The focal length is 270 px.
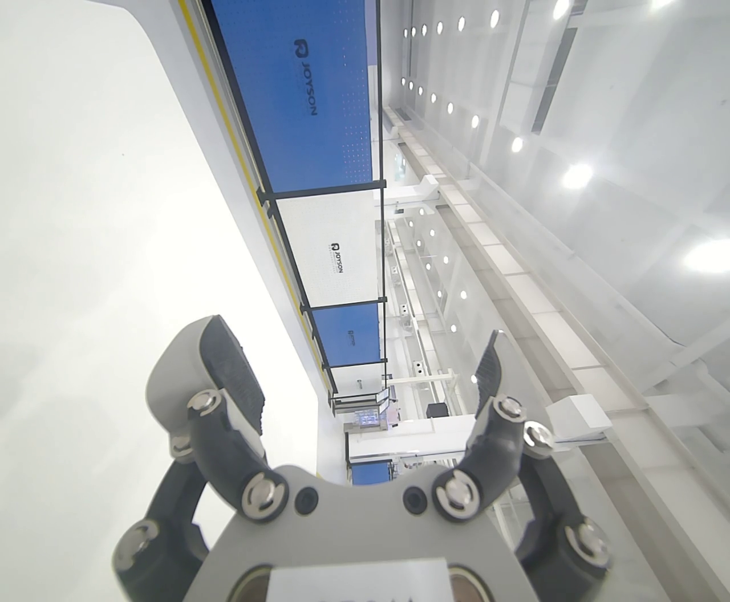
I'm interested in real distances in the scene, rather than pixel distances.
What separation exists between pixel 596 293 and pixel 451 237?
9.166ft

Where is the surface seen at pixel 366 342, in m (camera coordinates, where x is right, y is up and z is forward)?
(0.123, -0.385, 3.562)

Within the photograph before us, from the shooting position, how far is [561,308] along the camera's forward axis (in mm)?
3599

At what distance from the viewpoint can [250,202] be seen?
6.624ft

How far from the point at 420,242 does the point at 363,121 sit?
5040 mm

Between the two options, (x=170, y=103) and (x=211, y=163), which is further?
(x=211, y=163)

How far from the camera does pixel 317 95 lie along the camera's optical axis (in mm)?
1745

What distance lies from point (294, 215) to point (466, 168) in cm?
479.2

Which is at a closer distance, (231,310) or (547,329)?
(231,310)

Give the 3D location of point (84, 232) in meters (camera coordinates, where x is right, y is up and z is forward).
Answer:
(-0.213, 0.065, 0.197)

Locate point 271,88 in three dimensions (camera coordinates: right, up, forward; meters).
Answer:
(-0.579, 1.511, 1.702)

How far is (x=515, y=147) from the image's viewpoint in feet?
13.807

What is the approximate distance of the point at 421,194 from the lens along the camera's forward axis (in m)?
5.391

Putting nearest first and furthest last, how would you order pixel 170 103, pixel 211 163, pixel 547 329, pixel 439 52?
pixel 170 103
pixel 211 163
pixel 547 329
pixel 439 52

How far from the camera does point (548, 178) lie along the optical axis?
370.6 cm

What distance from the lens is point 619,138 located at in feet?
9.025

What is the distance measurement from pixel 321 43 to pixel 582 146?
136.98 inches

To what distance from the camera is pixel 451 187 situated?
5.487 m

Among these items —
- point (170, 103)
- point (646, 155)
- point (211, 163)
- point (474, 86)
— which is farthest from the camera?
point (474, 86)

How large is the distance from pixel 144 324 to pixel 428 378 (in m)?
5.465

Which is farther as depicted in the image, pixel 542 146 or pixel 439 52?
pixel 439 52

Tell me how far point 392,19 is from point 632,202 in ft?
23.219

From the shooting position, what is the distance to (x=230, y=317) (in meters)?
0.418
